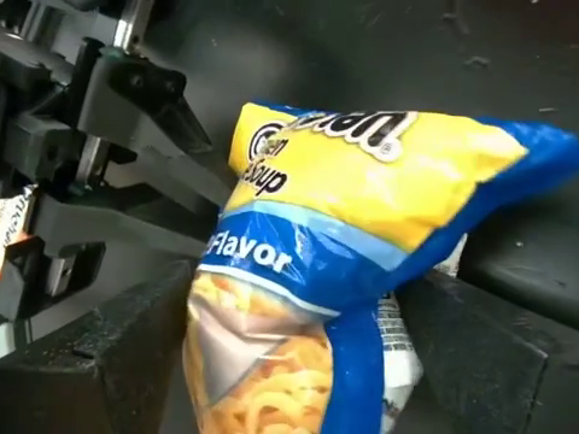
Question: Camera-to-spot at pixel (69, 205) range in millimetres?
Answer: 155 millimeters

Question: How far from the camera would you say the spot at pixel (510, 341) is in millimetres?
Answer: 68 millimeters

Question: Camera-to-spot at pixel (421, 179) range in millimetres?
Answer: 86 millimeters

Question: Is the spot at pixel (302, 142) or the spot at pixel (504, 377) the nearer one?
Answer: the spot at pixel (504, 377)

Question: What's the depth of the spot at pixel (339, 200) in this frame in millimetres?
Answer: 89 millimeters

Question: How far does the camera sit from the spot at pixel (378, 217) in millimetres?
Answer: 87 millimeters

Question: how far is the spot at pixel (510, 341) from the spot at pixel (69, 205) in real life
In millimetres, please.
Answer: 157 millimeters

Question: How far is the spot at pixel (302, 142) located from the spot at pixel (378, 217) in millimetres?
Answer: 31 millimeters

